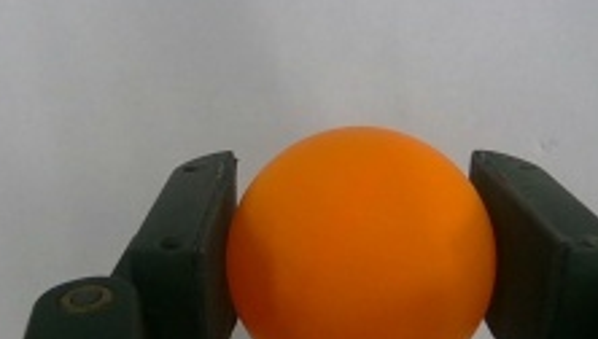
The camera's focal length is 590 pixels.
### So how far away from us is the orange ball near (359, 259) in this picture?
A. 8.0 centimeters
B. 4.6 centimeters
A.

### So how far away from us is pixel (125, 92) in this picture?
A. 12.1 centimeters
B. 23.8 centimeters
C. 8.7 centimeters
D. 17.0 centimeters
D.

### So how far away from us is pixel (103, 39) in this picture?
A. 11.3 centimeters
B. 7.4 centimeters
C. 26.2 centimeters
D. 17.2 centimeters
D.

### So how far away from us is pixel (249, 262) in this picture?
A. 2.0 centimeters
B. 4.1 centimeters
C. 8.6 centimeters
C.

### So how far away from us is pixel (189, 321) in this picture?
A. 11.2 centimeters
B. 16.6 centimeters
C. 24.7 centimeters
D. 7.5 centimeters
D.

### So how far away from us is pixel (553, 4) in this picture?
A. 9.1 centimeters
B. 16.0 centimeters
B.

